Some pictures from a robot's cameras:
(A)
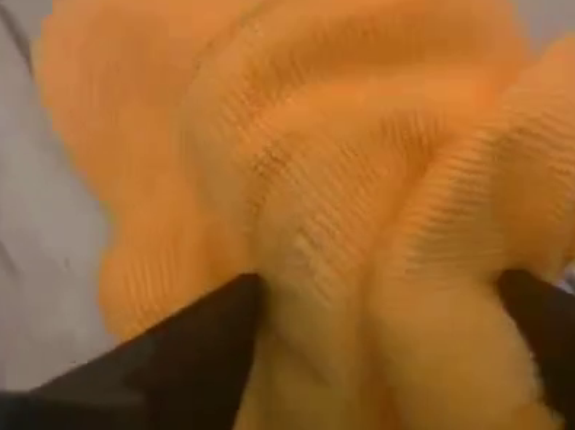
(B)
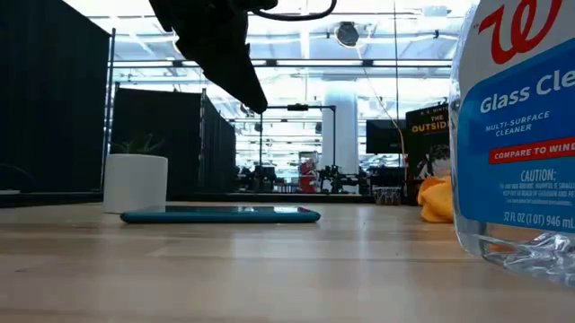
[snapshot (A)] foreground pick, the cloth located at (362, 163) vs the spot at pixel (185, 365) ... The spot at pixel (185, 365).
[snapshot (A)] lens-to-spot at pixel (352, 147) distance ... 10 cm.
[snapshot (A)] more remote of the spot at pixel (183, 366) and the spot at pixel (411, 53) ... The spot at pixel (411, 53).
